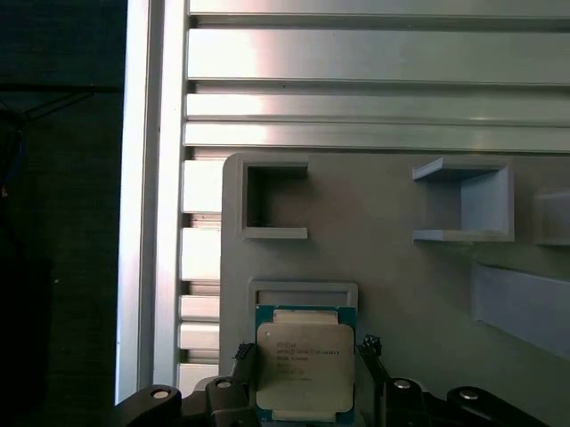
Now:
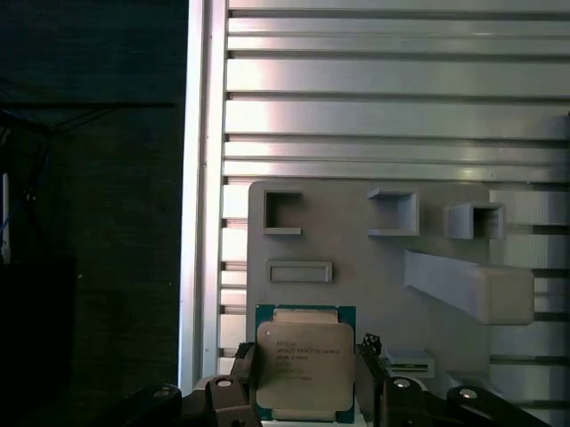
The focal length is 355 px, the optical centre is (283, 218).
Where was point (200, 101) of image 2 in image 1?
[149, 31]
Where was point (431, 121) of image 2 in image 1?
[510, 59]
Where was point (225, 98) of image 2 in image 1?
[188, 26]
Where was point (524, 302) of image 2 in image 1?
out of view
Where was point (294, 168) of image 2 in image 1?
[293, 134]
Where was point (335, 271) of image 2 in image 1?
[362, 298]
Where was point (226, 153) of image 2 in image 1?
[189, 111]
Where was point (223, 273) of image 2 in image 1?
[184, 298]
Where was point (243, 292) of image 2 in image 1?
[214, 328]
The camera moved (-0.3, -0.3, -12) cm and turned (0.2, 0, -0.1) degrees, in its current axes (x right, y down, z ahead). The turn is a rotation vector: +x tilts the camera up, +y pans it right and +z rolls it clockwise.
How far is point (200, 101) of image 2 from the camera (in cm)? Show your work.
Match in image 1: (149, 31)
Lens distortion: small
Corrected for the turn = (149, 31) rotated by (-0.2, 0, 0.1) degrees = (150, 32)
Shift in y = 32 - 101 = -69 px
Pixels from centre = 32 - 218 = -186 px
Depth = (focal length * move down - pixels from centre * move ahead) / shift = (355 * (-0.3) - (-186) * (-12)) / (-69) = (-106.5 - 2232) / (-69) = -2338.5 / (-69) = 33.9 cm
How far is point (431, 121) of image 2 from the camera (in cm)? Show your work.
Match in image 1: (510, 59)
Lens distortion: small
Corrected for the turn = (510, 59) rotated by (-0.2, 0, 0.1) degrees = (510, 61)
Shift in x = 510 - 431 = 79 px
Pixels from centre = 510 - 283 = 227 px
Depth = (focal length * move right - pixels from centre * move ahead) / shift = (355 * (-0.3) - 227 * (-12)) / 79 = (-106.5 - (-2724)) / 79 = 2617.5 / 79 = 33.1 cm
